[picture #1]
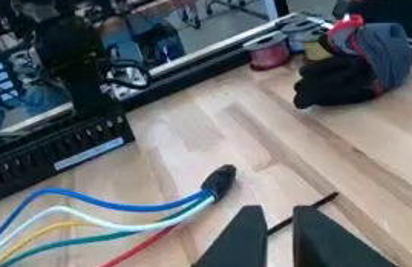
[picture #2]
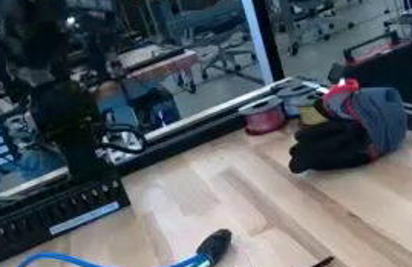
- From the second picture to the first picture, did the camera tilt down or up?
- down
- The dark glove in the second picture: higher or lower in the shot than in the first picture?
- lower
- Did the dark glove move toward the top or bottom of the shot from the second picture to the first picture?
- top
